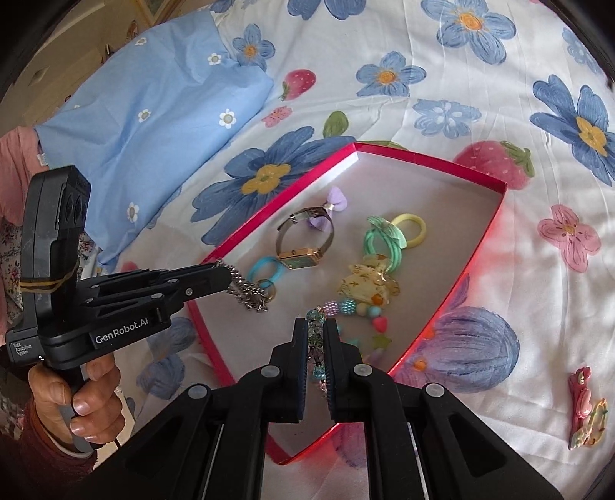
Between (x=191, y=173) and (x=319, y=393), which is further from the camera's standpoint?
(x=191, y=173)

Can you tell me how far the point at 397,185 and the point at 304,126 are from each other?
26.8cm

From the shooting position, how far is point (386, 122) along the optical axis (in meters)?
0.326

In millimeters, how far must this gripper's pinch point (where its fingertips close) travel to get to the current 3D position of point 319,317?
17

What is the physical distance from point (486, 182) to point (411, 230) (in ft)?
0.329

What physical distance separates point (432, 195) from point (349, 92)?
337 millimetres

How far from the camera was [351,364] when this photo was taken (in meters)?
0.083

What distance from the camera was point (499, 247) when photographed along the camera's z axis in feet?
0.512

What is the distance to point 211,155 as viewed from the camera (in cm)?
49.6

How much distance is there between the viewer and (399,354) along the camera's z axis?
0.142 meters

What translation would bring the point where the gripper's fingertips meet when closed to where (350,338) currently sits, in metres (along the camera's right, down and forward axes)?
(0.026, 0.017, 0.032)

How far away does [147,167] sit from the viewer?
1.375 feet

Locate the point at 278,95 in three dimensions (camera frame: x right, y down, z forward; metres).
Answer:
(-0.093, -0.462, 0.527)

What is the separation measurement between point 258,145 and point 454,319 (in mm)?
460

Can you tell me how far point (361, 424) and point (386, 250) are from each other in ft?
0.434

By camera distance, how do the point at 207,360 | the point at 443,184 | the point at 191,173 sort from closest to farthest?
1. the point at 207,360
2. the point at 443,184
3. the point at 191,173

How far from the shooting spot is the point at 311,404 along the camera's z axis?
0.458ft

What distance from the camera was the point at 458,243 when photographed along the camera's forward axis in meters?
0.175

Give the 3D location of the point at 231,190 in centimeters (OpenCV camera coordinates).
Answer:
(-13.6, -12.4, 37.2)

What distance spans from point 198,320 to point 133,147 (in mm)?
566

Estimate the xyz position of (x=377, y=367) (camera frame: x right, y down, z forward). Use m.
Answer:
(0.043, 0.068, 0.141)

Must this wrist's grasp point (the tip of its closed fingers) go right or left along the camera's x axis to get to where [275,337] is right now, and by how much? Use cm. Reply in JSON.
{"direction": "left", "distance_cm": 3.1}

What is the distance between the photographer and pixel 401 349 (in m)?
0.144

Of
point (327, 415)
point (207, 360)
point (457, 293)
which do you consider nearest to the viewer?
point (327, 415)

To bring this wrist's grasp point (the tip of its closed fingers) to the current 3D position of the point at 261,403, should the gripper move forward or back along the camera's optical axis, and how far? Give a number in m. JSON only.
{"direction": "back", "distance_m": 0.069}

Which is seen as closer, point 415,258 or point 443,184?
point 415,258

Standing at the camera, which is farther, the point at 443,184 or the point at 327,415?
the point at 443,184
